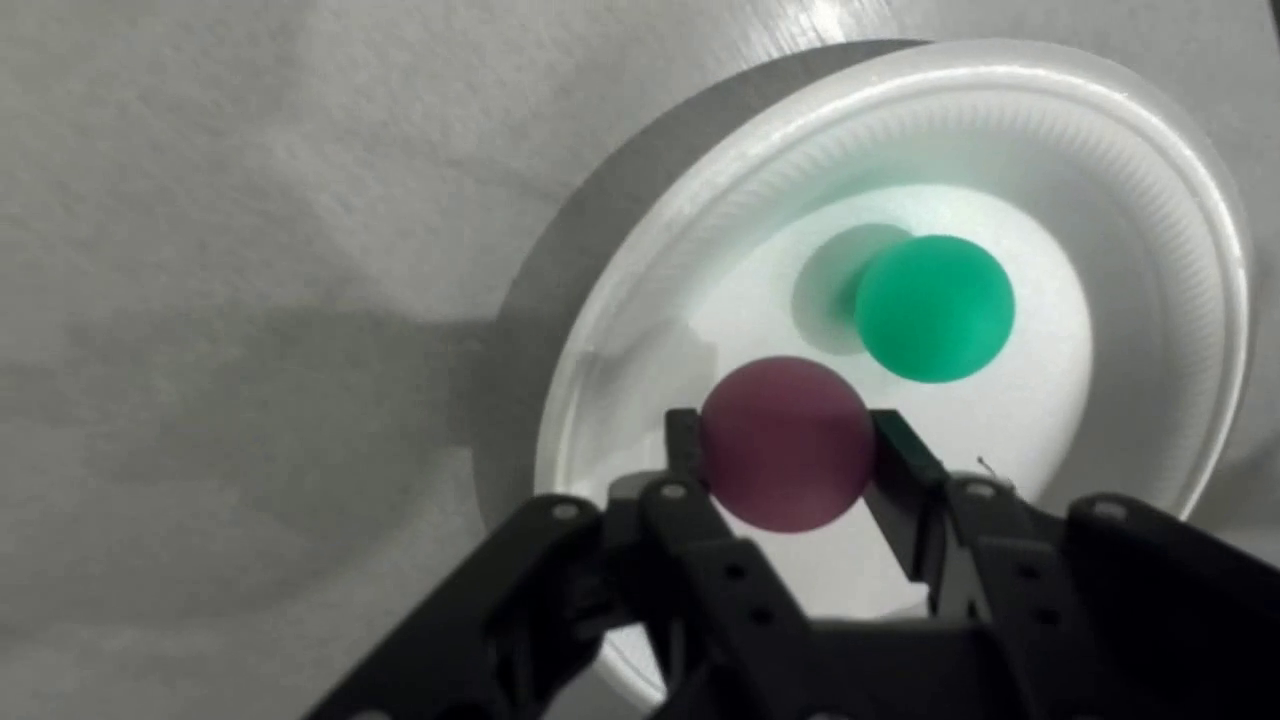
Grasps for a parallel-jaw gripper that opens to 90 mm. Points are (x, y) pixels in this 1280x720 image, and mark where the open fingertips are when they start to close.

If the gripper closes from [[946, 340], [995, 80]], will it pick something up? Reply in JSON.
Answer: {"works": false, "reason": "blocked"}

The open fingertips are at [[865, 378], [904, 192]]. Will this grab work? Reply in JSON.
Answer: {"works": true}

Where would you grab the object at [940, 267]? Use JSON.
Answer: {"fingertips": [[840, 379], [966, 190]]}

